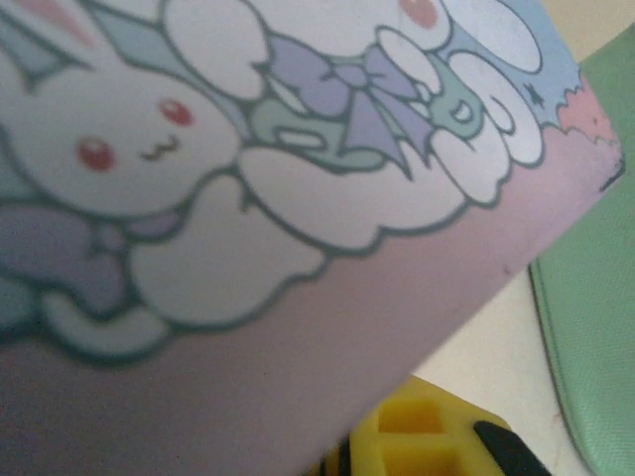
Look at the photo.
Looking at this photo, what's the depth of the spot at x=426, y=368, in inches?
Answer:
5.3 in or so.
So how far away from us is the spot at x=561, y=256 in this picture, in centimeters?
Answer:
Close to 18.1 cm.
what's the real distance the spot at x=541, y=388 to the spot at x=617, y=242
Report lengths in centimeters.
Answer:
My estimate is 7.0 cm.
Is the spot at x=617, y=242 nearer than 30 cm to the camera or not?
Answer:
Yes.
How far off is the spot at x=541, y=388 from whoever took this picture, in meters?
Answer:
The spot at x=541, y=388 sits about 0.166 m away.
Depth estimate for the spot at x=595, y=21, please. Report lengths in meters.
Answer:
It's about 0.302 m away.
